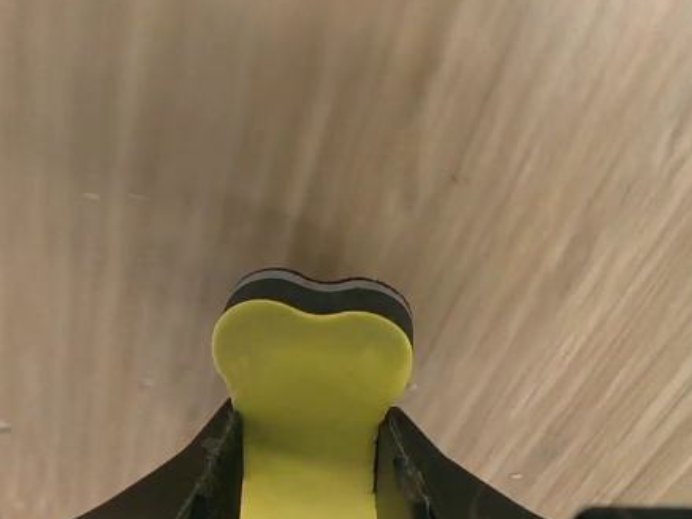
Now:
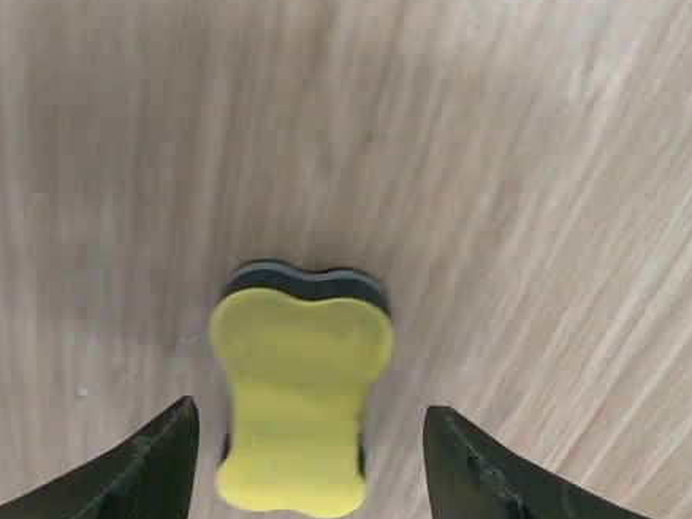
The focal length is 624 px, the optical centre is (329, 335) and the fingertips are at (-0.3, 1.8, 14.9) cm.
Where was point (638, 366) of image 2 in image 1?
[691, 428]
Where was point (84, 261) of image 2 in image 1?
[168, 262]
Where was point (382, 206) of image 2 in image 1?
[458, 243]
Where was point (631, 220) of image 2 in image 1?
out of view
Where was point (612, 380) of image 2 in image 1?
[663, 439]
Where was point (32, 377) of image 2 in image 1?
[103, 362]
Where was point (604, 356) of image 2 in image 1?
[656, 416]
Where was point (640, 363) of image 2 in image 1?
out of view
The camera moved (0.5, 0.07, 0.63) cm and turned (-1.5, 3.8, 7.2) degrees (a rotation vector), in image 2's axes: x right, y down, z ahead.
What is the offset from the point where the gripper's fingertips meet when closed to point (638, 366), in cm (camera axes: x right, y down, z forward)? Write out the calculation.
Match in image 1: (691, 428)
Lens distortion: small
Without the rotation = (691, 428) rotated by (1.5, -3.8, -7.2) degrees = (644, 367)
Parallax in x = 644 - 638 = 6 px, too small to triangulate
Estimated depth ≈ 15.9 cm
Right of the camera = (x - centre x) × depth / focal length = (638 - 329) × 15.9 / 624 = 7.9 cm
Down from the camera = (y - centre y) × depth / focal length = (366 - 335) × 15.9 / 624 = 0.8 cm
From the fingertips = (right, down, depth) - fingertips = (7.9, 0.8, 15.9) - (-0.3, 1.8, 14.9) = (8.2, -1.0, 1.0) cm
Between the fingers? no
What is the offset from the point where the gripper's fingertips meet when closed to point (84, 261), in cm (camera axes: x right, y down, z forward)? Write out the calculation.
Match in image 1: (168, 262)
Lens distortion: small
Without the rotation = (168, 262) rotated by (1.5, -3.8, -7.2) degrees = (113, 268)
Parallax in x = 113 - 84 = 29 px
Pixels from centre = 113 - 329 = -216 px
Depth = (focal length × move right - pixels from centre × move ahead) / parallax = (624 × 0.5 - (-216) × 0.63) / 29 = (312 - (-136.08)) / 29 = 448.08 / 29 = 15.5 cm
Right of the camera = (x - centre x) × depth / focal length = (84 - 329) × 15.5 / 624 = -6.1 cm
Down from the camera = (y - centre y) × depth / focal length = (261 - 335) × 15.5 / 624 = -1.8 cm
From the fingertips = (right, down, depth) - fingertips = (-6.1, -1.8, 15.5) - (-0.3, 1.8, 14.9) = (-5.8, -3.6, 0.6) cm
Between the fingers? no
